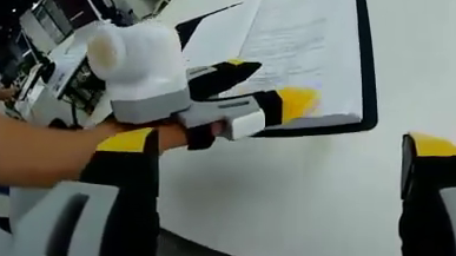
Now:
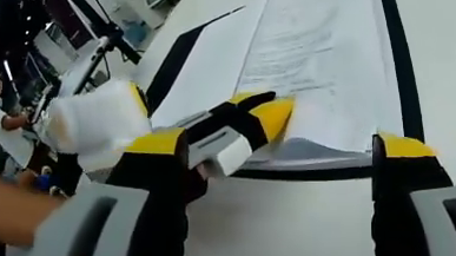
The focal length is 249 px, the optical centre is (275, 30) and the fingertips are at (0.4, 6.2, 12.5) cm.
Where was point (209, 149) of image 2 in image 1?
[228, 111]
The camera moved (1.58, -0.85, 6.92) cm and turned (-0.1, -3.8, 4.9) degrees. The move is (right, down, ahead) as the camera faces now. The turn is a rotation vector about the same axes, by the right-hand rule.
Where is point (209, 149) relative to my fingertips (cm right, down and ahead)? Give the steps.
In image 1: (228, 111)
Lens distortion: too large to triangulate
Depth ~ 16.0 cm
Right of the camera ~ -4.7 cm
Down from the camera ~ 8.5 cm
Offset = (right, down, depth) - fingertips = (-4.7, 8.5, 16.0) - (0.4, 6.2, 12.5) = (-5.1, 2.3, 3.5) cm
Would the fingertips close on that exact spot? no
